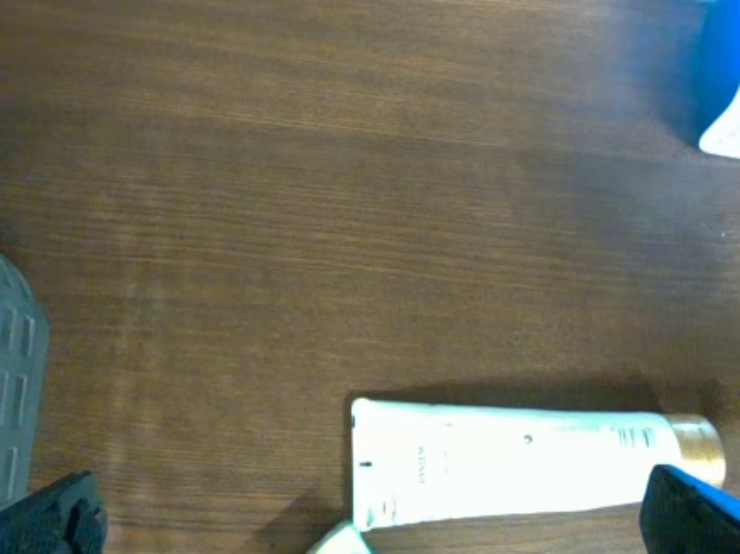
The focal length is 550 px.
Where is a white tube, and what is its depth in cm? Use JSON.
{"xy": [451, 461], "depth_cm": 32.1}
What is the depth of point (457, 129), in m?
0.399
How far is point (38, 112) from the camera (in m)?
0.370
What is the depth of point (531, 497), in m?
0.324
